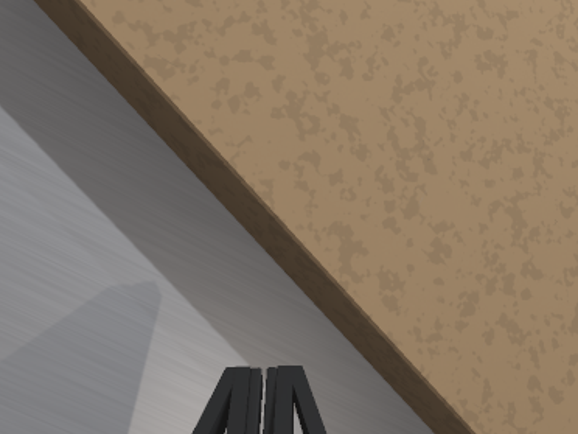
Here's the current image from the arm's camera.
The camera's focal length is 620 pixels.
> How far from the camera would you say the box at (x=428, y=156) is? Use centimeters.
17.9
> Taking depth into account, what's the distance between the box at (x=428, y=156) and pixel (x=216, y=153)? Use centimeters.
6.2
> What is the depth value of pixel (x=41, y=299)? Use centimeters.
16.5
